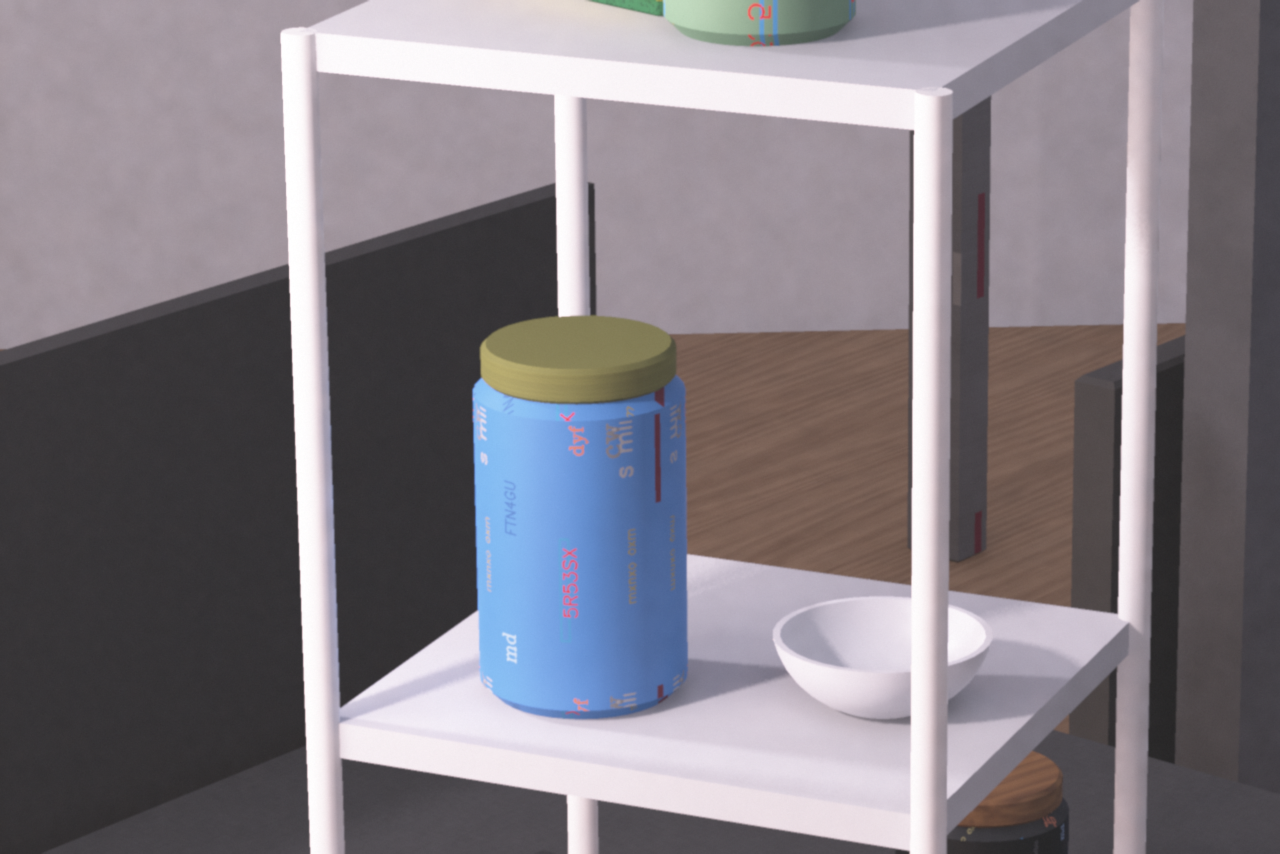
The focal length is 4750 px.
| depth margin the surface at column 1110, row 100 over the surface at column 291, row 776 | 2.9 m |
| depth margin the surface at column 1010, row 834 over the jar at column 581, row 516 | 0.5 m |
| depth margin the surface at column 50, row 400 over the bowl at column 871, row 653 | 0.6 m |
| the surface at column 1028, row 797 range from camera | 2.4 m |
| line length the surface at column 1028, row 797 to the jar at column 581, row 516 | 0.5 m |
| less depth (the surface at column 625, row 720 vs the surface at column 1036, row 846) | the surface at column 625, row 720 |
